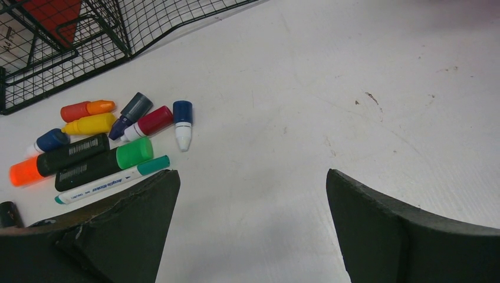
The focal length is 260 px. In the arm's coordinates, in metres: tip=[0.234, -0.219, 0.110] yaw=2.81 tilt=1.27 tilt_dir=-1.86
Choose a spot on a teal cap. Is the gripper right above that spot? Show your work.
Teal cap: at (157, 164)
Spot straight below the gripper: (266, 203)
Offset right in the picture ≈ -0.112 m
Offset up in the picture ≈ 0.040 m
Picture right, in the arm's axes = (cos(yaw), sin(yaw)) = (cos(2.81), sin(2.81)) = (-0.946, 0.326)
Picture up, in the arm's axes = (-sin(yaw), cos(yaw)) = (-0.326, -0.946)
Move = offset right × picture right + offset up × picture up = -0.112 × (-0.946, 0.326) + 0.040 × (-0.326, -0.946) = (0.093, -0.074) m
Goal = tip + move = (0.234, -0.219) + (0.093, -0.074) = (0.327, -0.293) m
Length of the move = √(0.093² + (-0.074)²) = 0.119 m
Lined up (within 0.02 m)? 0.119 ≥ 0.02, so no
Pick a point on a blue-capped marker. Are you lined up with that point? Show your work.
Blue-capped marker: at (54, 138)
Spot straight below the gripper: (266, 203)
Offset right in the picture ≈ -0.231 m
Offset up in the picture ≈ 0.070 m
Picture right, in the arm's axes = (cos(yaw), sin(yaw)) = (cos(2.81), sin(2.81)) = (-0.946, 0.326)
Picture up, in the arm's axes = (-sin(yaw), cos(yaw)) = (-0.326, -0.946)
Move = offset right × picture right + offset up × picture up = -0.231 × (-0.946, 0.326) + 0.070 × (-0.326, -0.946) = (0.196, -0.142) m
Goal = tip + move = (0.234, -0.219) + (0.196, -0.142) = (0.430, -0.361) m
Length of the move = √(0.196² + (-0.142)²) = 0.242 m
Lined up (within 0.02 m)? 0.242 ≥ 0.02, so no
